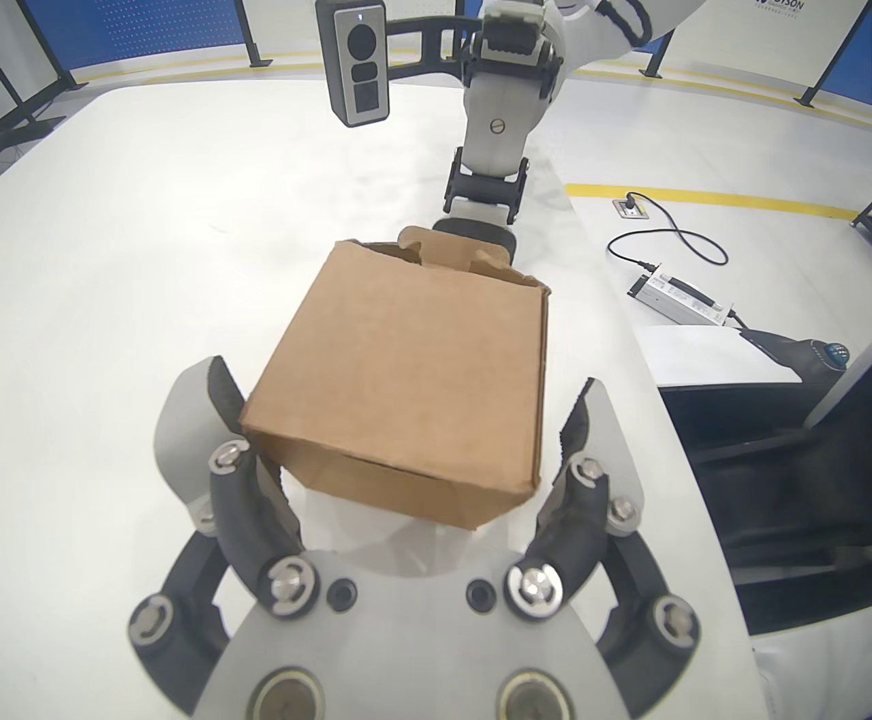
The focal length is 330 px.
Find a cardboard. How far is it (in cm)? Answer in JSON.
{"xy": [398, 393], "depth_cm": 9.9}
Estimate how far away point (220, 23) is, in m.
1.984
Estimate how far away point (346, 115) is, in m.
0.209
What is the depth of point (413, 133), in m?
0.352
